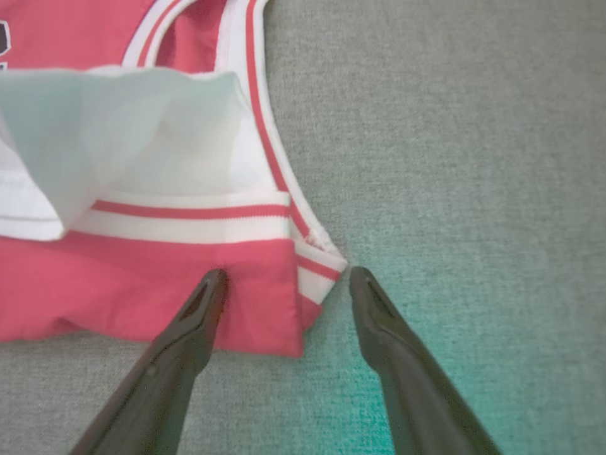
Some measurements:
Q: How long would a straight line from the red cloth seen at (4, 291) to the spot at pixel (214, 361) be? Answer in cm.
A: About 8.5 centimetres apart.
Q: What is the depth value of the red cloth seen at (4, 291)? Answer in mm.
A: Around 105 millimetres.
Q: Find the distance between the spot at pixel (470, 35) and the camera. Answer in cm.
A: 14.5 centimetres, roughly.
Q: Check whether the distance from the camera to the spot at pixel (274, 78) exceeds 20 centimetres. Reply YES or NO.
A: NO.
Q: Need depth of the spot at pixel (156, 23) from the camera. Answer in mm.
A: It's 139 millimetres away.
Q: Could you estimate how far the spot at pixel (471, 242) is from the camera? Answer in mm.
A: 113 millimetres or so.
